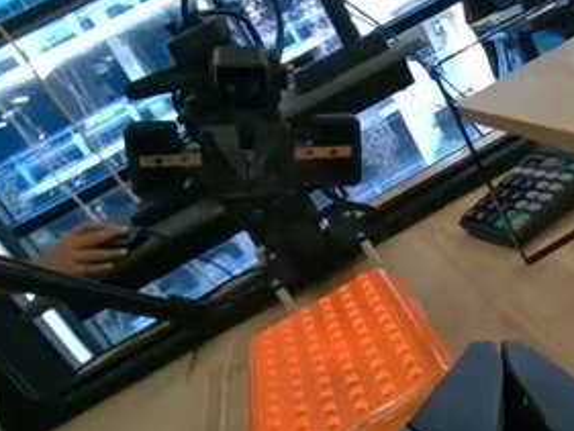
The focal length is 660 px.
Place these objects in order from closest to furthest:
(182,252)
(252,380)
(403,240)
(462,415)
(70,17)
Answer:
(462,415) < (252,380) < (403,240) < (182,252) < (70,17)

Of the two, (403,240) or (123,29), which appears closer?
(403,240)

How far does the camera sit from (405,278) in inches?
25.11

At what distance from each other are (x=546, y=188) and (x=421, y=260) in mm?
144

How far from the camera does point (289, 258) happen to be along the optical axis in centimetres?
75.4

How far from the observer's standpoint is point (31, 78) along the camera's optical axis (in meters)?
3.717

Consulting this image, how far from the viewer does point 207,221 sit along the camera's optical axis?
111.5 cm

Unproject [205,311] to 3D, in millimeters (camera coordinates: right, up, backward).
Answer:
(-86, -108, -774)

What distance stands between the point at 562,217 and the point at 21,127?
11.680 feet

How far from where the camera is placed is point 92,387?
2.590 ft

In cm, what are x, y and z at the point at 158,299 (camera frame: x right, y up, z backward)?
(-13.4, -9.3, -77.2)

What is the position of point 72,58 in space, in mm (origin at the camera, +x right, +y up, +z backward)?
(-1032, 779, -3714)

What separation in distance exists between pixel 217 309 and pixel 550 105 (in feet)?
1.632

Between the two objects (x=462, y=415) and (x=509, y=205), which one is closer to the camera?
(x=462, y=415)

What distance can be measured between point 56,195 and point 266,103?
3410 mm

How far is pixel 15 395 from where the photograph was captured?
77.7 cm

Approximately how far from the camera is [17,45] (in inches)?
145.06

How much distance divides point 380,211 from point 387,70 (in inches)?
15.64

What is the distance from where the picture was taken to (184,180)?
58.9cm

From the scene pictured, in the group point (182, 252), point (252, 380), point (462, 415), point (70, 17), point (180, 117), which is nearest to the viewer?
point (462, 415)

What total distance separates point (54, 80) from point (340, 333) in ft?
11.607

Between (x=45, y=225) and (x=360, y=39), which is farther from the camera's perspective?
(x=45, y=225)

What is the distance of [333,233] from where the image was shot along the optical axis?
2.476 ft
